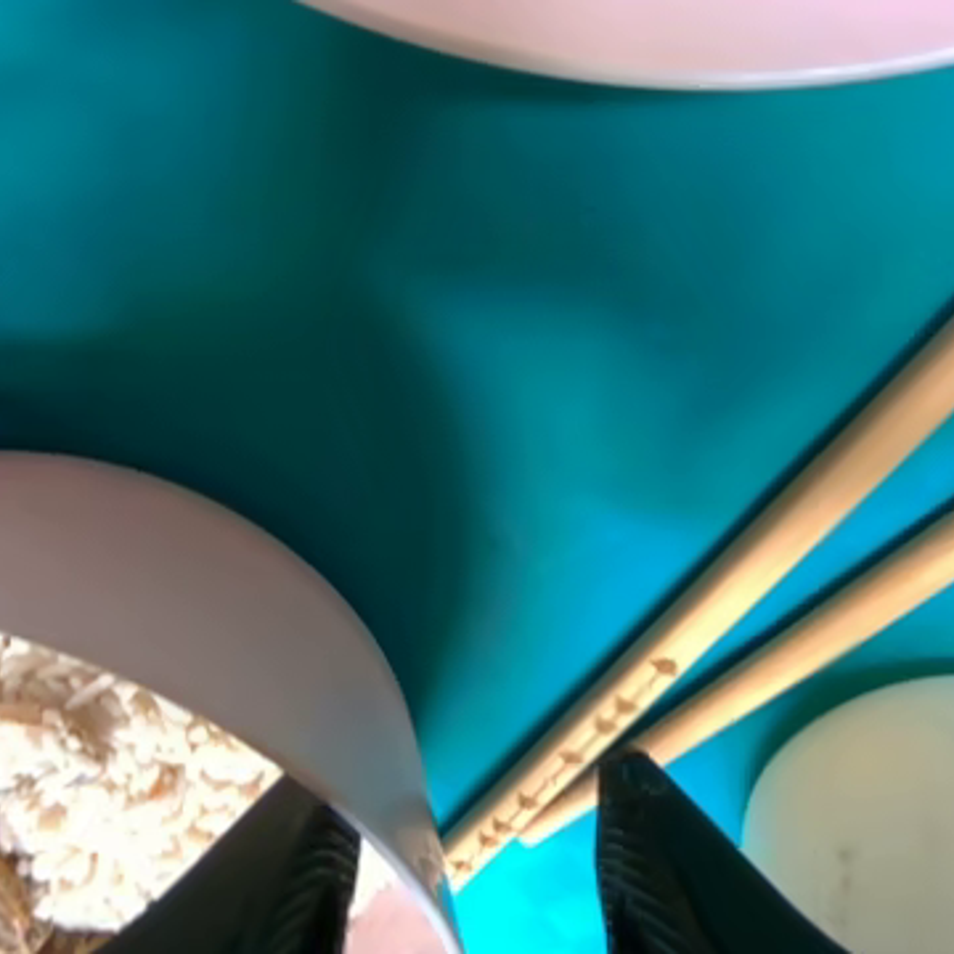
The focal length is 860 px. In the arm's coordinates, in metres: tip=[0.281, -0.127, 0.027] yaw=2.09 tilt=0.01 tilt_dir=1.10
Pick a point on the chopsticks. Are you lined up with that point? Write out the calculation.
Chopsticks: at (950, 547)
Where the gripper would land: (474, 608)
Gap right in the image ≈ 0.064 m
Gap up in the image ≈ 0.013 m
Image right, in the arm's axes = (cos(yaw), sin(yaw)) = (cos(2.09), sin(2.09)) = (-0.496, 0.868)
Image up, in the arm's axes = (-sin(yaw), cos(yaw)) = (-0.868, -0.496)
Move = gap right × image right + gap up × image up = 0.064 × (-0.496, 0.868) + 0.013 × (-0.868, -0.496) = (-0.043, 0.049) m
New position = tip + move = (0.281, -0.127) + (-0.043, 0.049) = (0.238, -0.078) m
Length of the move = √((-0.043)² + 0.049²) = 0.065 m
Lined up (within 0.02 m)? 0.065 ≥ 0.02, so no
